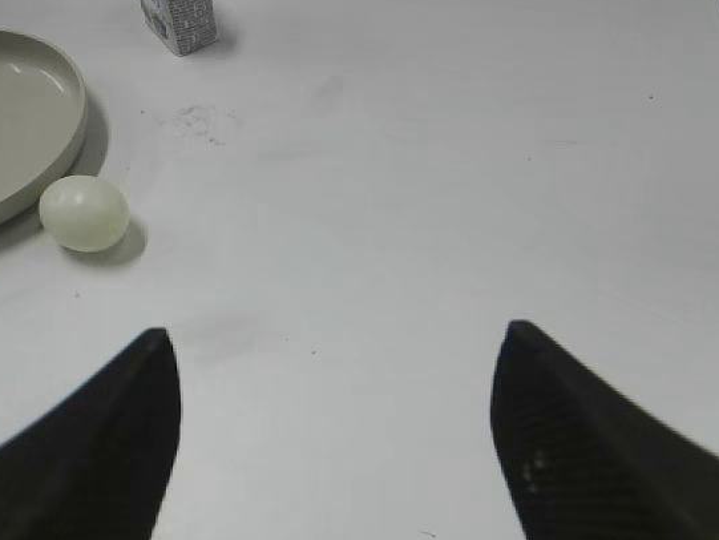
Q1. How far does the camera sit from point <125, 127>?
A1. Around 473 millimetres

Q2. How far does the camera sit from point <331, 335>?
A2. Around 375 millimetres

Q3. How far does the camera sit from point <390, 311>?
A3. Around 382 millimetres

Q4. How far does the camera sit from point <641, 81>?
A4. Around 491 millimetres

